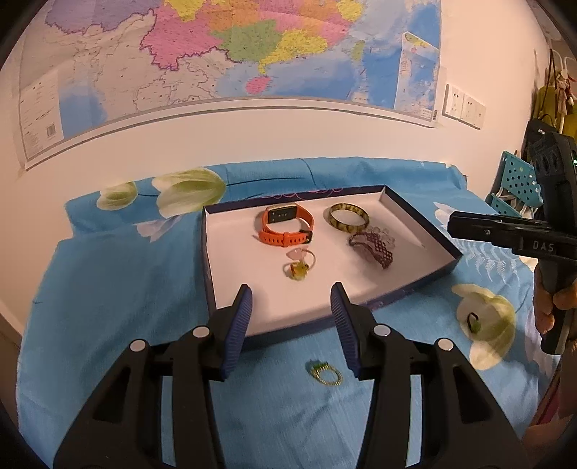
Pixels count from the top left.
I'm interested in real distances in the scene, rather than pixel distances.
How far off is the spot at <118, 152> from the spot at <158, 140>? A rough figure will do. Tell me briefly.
Straight line: 8 cm.
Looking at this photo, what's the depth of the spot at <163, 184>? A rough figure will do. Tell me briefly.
About 31 cm.
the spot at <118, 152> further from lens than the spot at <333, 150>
no
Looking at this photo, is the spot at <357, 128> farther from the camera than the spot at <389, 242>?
yes
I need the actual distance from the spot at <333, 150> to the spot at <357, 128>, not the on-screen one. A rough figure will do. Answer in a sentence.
The distance is about 7 cm.
